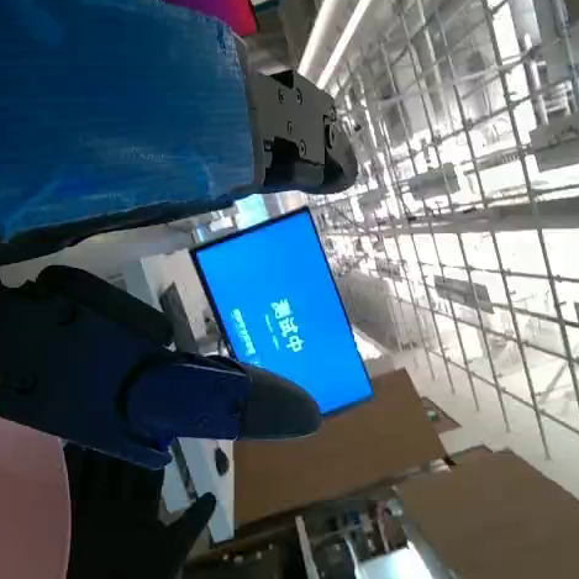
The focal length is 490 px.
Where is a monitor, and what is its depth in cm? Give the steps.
Pixel: (267, 277)
Edge pixels: (229, 343), (341, 302)
Span in pixels = √((341 - 229)² + (343 - 302)²) = 119 px
Physical span ≈ 34.4 cm
Distance from the camera = focal length × physical span / span in pixels = 490 × 34.4 / 119 = 141.6 cm
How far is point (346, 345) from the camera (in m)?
1.424
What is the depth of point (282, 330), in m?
1.395
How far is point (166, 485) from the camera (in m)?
1.245
